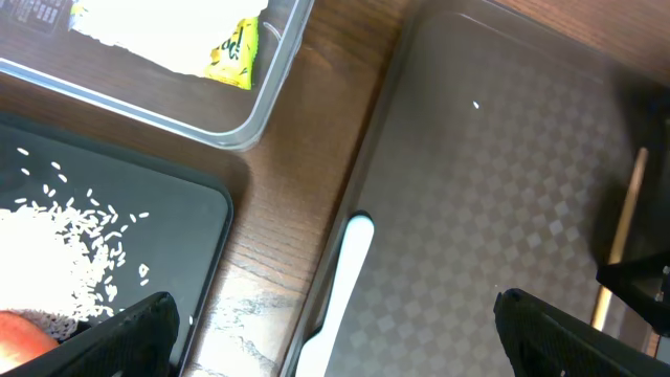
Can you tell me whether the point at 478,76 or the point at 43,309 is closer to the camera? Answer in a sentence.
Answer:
When the point at 478,76 and the point at 43,309 are compared by distance to the camera, the closer is the point at 43,309.
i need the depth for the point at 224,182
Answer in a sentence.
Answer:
From where the picture was taken, the point at 224,182 is about 263 millimeters away.
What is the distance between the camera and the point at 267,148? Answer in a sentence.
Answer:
The camera sees the point at 267,148 at a depth of 269 millimeters.
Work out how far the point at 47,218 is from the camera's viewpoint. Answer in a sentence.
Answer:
The point at 47,218 has a depth from the camera of 240 millimeters.
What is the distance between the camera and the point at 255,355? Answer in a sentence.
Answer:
The point at 255,355 has a depth from the camera of 261 millimeters.
